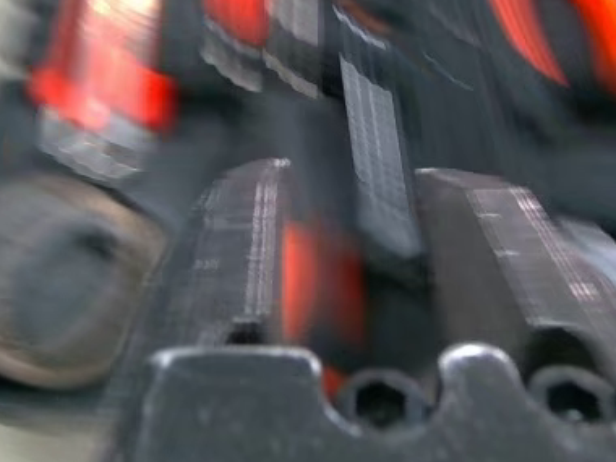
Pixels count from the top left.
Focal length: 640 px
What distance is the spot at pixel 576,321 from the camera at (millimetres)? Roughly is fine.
68
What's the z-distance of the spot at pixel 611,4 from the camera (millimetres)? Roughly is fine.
191
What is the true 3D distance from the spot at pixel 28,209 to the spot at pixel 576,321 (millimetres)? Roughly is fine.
141
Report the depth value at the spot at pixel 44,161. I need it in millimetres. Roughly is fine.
175
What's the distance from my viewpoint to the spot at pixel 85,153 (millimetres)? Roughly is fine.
178
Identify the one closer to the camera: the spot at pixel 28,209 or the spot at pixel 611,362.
spot at pixel 611,362
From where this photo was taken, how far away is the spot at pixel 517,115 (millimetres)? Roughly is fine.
178
